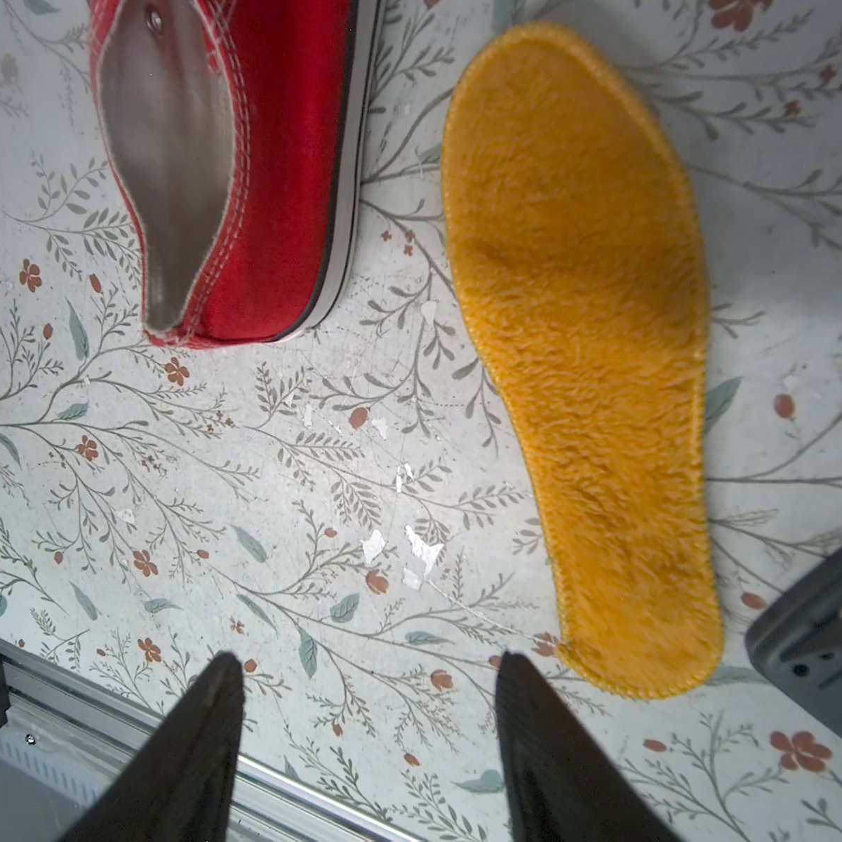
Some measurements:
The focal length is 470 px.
- In a photo editor, should I drag the red shoe at 229,85 right or left to bring it horizontally closer to the fuzzy yellow-orange insole at 575,247?
- Right
- Seen from in front of a backlit sign showing this photo, does the fuzzy yellow-orange insole at 575,247 appear to the left or right of the red shoe at 229,85?
- Right
